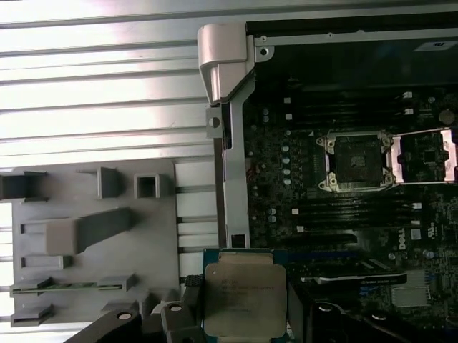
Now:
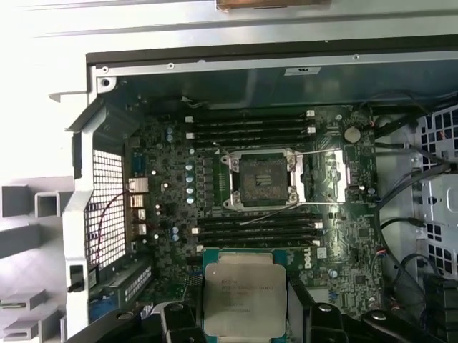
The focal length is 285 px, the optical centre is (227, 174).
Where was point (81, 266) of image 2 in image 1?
[242, 236]
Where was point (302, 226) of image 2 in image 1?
[396, 208]
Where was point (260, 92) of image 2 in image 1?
[371, 71]
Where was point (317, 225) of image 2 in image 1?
[416, 205]
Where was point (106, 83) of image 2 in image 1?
[264, 52]
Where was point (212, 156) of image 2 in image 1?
[307, 138]
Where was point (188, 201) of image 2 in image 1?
[285, 182]
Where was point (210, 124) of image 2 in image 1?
[306, 106]
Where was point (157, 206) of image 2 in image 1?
[255, 188]
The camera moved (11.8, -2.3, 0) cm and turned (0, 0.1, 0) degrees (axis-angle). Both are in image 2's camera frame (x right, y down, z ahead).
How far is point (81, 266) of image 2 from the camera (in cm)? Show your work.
In image 1: (242, 236)
Lens distortion: small
Corrected for the turn = (242, 236) rotated by (0, -0.1, 0) degrees = (242, 236)
Parallax in x = 242 - 81 = 161 px
Pixels from centre = 242 - 227 = 15 px
Depth = (focal length * move right - pixels from centre * move ahead) / parallax = (285 * 11.8 - 15 * 0) / 161 = (3363 - 0) / 161 = 3363 / 161 = 20.9 cm
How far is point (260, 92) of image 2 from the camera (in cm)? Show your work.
In image 1: (371, 71)
Lens distortion: small
Corrected for the turn = (371, 71) rotated by (0, -0.1, 0) degrees = (370, 71)
Parallax in x = 370 - 260 = 110 px
Pixels from centre = 370 - 227 = 143 px
Depth = (focal length * move right - pixels from centre * move ahead) / parallax = (285 * 11.8 - 143 * 0) / 110 = (3363 - 0) / 110 = 3363 / 110 = 30.6 cm
